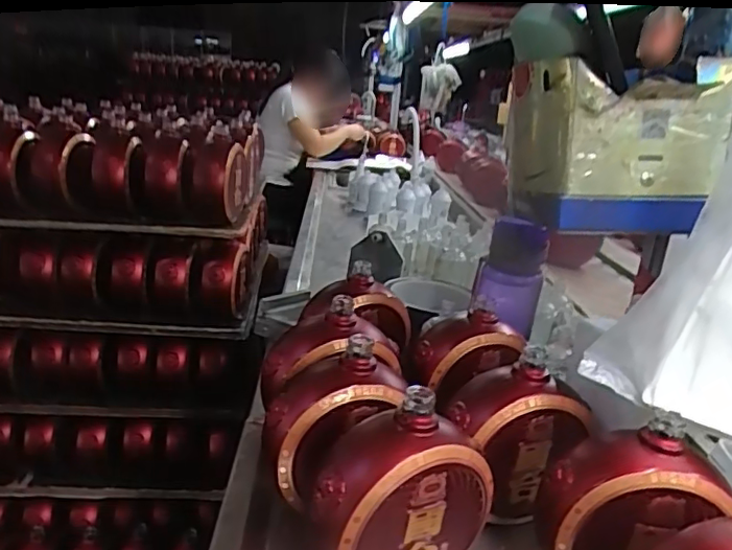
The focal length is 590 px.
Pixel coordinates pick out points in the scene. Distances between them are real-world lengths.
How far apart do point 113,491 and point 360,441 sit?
890 millimetres

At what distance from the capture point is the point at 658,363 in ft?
1.46

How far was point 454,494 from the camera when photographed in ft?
1.38

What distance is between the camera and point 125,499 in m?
1.11

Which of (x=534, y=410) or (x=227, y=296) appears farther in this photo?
(x=227, y=296)

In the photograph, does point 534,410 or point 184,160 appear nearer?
point 534,410

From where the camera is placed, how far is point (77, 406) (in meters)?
1.05

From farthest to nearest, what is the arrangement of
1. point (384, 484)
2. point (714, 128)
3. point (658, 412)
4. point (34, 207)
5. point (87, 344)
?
1. point (87, 344)
2. point (34, 207)
3. point (714, 128)
4. point (658, 412)
5. point (384, 484)

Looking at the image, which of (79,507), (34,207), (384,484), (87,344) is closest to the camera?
(384,484)

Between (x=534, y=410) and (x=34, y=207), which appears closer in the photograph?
(x=534, y=410)

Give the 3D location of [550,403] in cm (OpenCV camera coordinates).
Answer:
(15.3, 10.6, 50.3)

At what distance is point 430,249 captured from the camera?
1161mm

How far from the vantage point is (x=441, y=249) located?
1075mm

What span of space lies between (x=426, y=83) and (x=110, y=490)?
1.66 meters

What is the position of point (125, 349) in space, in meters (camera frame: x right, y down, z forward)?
(-0.429, 0.133, 1.036)

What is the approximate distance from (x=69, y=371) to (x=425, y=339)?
75.8cm

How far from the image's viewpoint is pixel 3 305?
98.9 centimetres

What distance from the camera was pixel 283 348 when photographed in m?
0.56

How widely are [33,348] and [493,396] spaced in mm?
874

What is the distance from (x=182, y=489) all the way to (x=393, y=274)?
0.62 m

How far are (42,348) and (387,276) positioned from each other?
64.0 cm

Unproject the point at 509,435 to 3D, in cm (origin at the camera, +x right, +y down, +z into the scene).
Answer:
(11.7, 13.1, 49.4)

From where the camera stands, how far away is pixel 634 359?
44.8 cm
